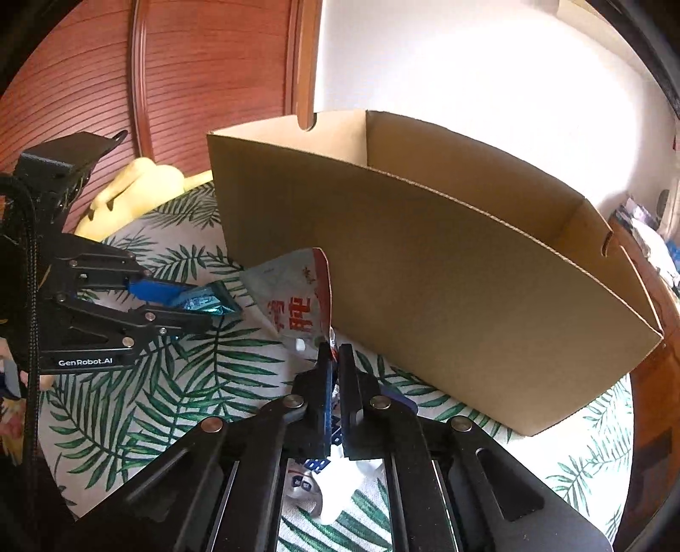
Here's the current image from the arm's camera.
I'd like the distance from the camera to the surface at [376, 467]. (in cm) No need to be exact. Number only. 12
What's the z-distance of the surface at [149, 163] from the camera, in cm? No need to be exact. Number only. 52
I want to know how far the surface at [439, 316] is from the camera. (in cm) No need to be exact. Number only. 12
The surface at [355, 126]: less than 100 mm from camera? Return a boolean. False
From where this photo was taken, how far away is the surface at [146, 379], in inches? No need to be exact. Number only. 5
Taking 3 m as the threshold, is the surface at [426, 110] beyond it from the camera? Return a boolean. False
